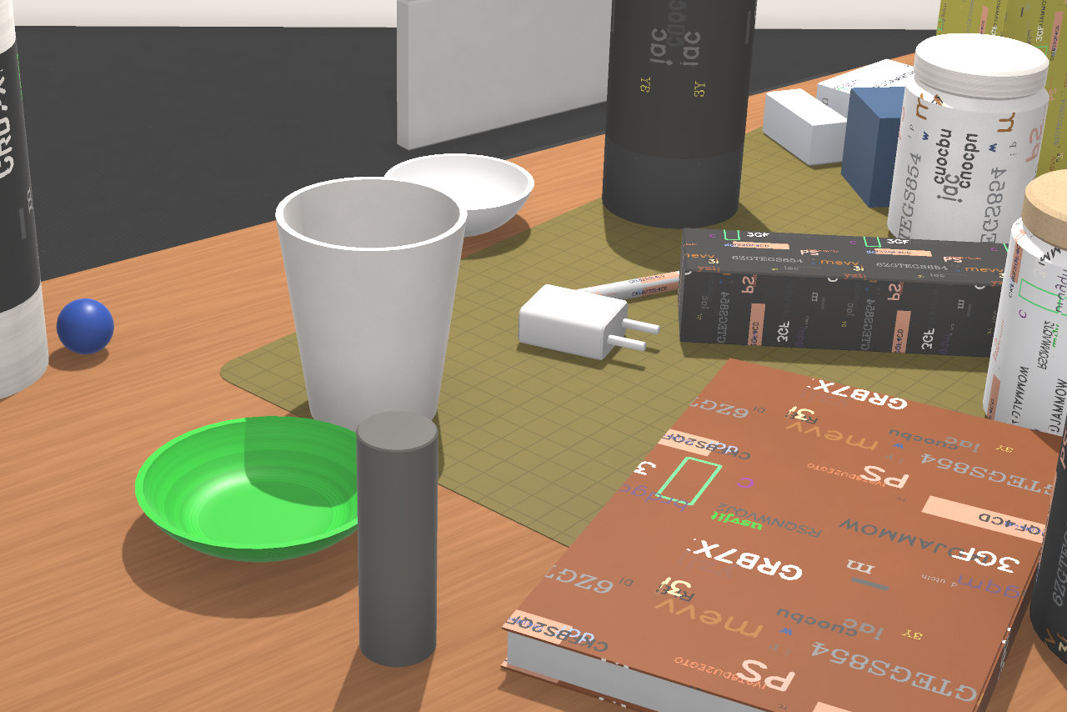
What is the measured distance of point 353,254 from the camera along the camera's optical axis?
71.0 cm

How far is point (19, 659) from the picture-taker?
24.45 inches

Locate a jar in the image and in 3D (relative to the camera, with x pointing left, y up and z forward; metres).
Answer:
(968, 138), at (-0.218, 0.109, 0.906)

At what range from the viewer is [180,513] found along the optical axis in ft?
2.277

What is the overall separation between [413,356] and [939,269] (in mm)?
261

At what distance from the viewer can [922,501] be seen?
69.8cm

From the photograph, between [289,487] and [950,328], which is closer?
[289,487]

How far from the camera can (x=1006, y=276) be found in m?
0.759

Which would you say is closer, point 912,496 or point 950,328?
point 912,496

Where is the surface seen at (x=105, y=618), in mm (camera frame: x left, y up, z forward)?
(153, -93, 644)

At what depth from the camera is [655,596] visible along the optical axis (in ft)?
2.085

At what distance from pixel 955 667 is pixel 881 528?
8.6 centimetres

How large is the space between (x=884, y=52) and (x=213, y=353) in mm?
2944

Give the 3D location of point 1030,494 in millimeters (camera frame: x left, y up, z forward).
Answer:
(-194, -54, 705)

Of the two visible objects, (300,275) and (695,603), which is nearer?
(695,603)

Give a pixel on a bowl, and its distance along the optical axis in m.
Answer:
(473, 185), 0.989 m

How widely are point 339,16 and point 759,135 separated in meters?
2.613

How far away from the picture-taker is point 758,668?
1.970ft

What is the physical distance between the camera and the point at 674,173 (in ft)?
3.140
